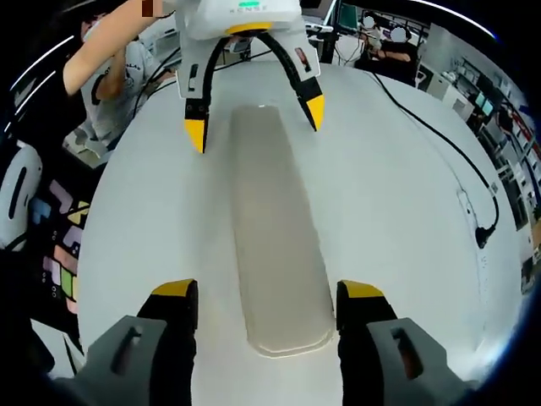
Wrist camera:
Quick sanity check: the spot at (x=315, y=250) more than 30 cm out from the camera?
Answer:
Nope.
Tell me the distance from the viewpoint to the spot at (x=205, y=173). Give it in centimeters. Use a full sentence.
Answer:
Along the camera's viewing axis, the spot at (x=205, y=173) is 17.8 cm out.
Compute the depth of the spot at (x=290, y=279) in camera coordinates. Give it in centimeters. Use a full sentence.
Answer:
The depth of the spot at (x=290, y=279) is 12.7 cm.
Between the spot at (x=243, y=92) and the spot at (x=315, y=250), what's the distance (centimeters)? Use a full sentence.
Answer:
Going straight from the spot at (x=243, y=92) to the spot at (x=315, y=250) covers 27.4 cm.
